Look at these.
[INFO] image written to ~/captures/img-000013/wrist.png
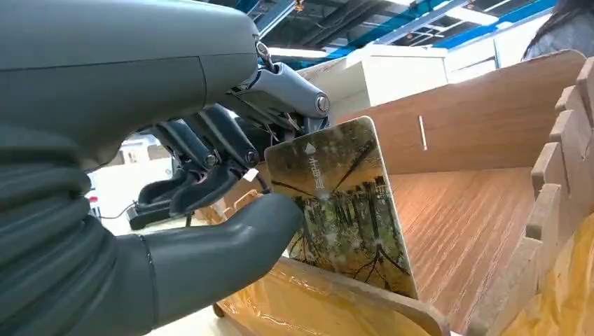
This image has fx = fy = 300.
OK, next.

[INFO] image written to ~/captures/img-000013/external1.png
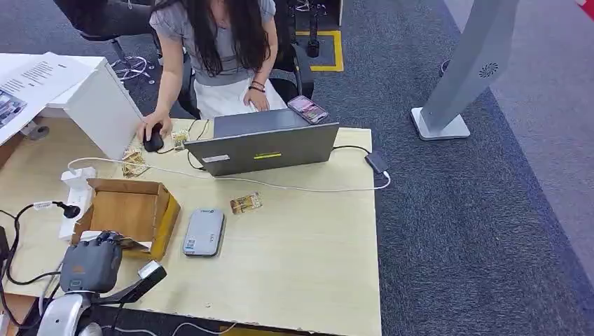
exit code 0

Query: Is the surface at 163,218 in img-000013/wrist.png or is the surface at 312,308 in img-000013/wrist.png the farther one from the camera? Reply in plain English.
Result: Comparing the surface at 312,308 in img-000013/wrist.png and the surface at 163,218 in img-000013/wrist.png, the more distant object is the surface at 163,218 in img-000013/wrist.png.
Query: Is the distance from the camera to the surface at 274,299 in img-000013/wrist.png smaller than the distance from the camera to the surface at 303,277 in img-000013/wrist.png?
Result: no
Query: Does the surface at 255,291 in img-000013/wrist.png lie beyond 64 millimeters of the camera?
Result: yes
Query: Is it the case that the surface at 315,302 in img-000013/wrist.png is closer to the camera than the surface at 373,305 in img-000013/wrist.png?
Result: no
